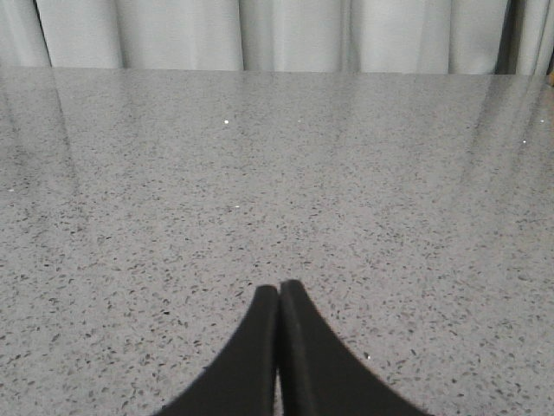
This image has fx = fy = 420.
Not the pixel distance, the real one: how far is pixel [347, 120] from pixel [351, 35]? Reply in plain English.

As the crow flies, pixel [347, 120] to pixel [351, 35] is 8.4 in.

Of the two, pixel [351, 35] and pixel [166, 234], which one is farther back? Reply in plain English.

Between pixel [351, 35] and pixel [166, 234], the greater distance from the camera belongs to pixel [351, 35].

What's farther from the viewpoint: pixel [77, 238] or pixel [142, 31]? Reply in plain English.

Of pixel [77, 238] and pixel [142, 31], the one farther from the camera is pixel [142, 31].

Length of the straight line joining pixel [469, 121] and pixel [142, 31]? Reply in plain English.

Taking depth into account, pixel [469, 121] and pixel [142, 31] are 16.8 in apart.

